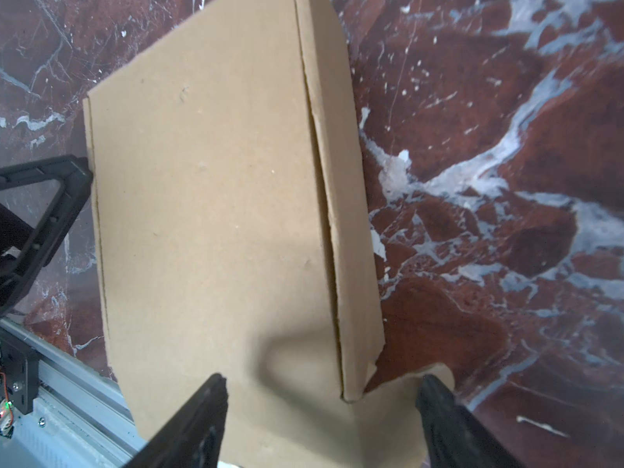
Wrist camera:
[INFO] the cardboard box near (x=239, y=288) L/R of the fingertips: left
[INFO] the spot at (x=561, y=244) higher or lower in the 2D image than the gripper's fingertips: higher
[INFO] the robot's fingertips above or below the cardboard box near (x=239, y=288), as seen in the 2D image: below
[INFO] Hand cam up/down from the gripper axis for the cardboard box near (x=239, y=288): up
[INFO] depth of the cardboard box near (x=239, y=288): 4.5 inches
